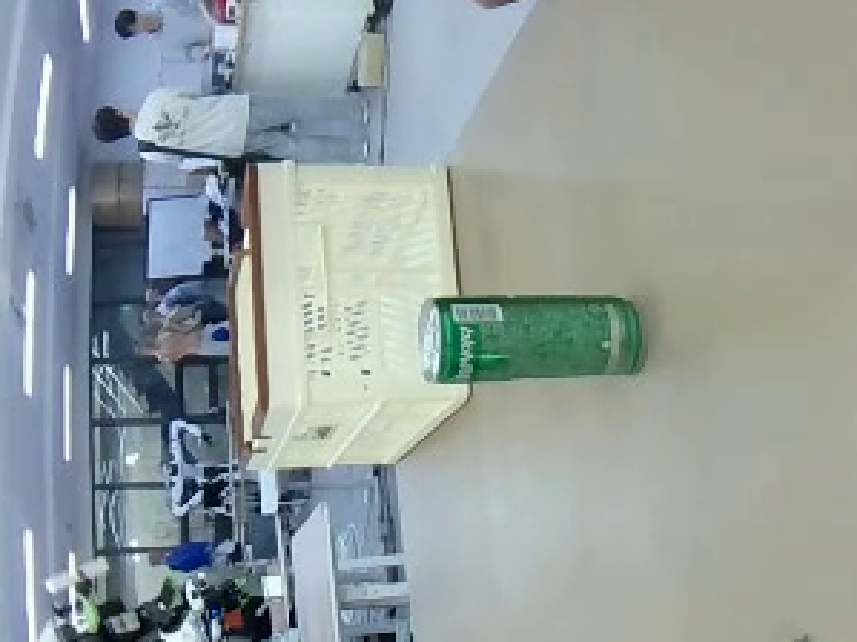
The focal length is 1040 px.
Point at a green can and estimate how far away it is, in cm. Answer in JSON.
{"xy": [480, 336], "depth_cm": 62.2}
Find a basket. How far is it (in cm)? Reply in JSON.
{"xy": [351, 245], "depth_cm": 95.6}
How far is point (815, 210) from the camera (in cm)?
47.3
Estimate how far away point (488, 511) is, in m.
0.945
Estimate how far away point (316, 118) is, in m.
6.208
